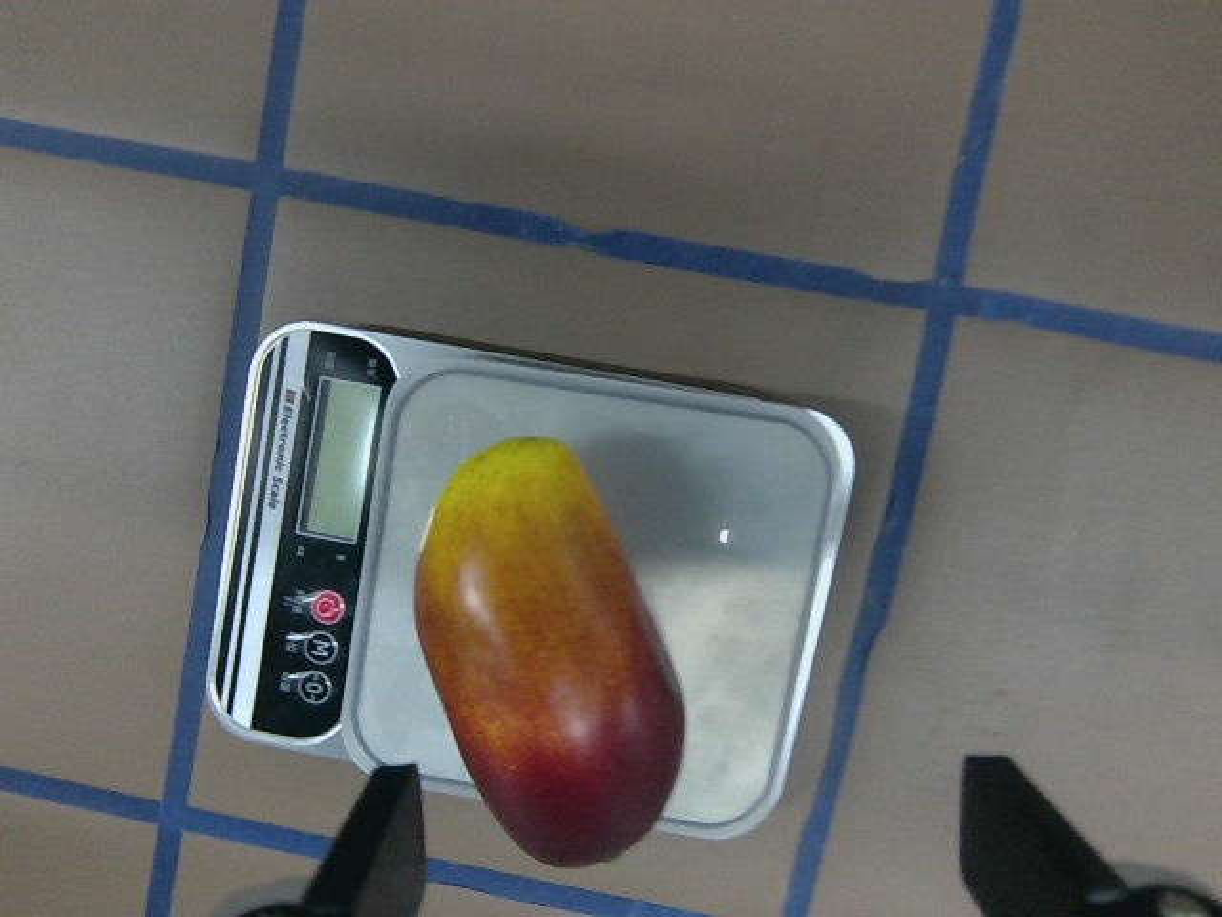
[INFO] estimated width of the mango (millimeters): 59
[INFO] length estimate for the mango (millimeters): 112
[INFO] lens-to-mango distance (millimeters): 225
